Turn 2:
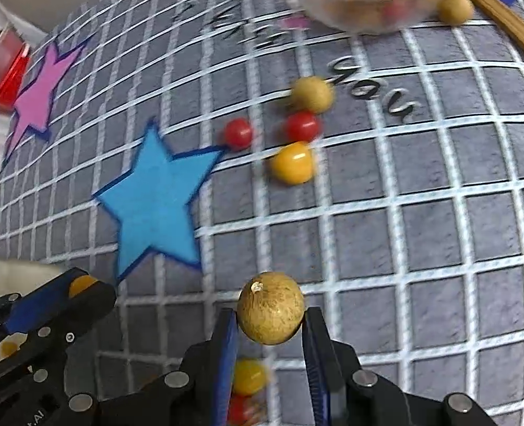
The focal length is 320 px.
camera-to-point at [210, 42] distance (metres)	0.247
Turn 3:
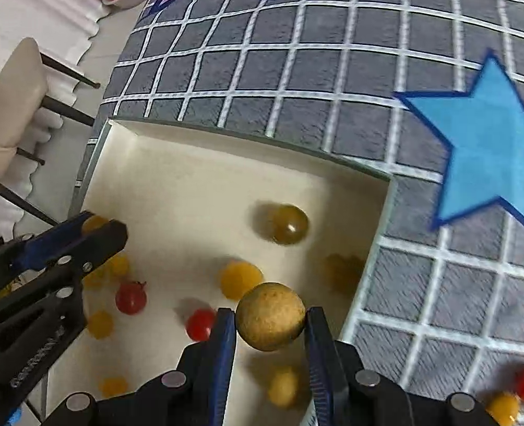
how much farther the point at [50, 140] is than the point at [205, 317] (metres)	1.073
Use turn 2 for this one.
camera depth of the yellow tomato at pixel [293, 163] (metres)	0.177
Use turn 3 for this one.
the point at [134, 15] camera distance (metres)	1.203
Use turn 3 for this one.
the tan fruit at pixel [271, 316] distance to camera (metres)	0.107
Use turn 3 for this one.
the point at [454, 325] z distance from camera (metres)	0.146
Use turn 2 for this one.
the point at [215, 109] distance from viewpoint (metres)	0.229
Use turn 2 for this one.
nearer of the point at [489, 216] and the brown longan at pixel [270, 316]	brown longan at pixel [270, 316]
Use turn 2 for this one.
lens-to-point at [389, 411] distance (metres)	0.058
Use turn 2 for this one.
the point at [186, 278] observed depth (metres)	0.207
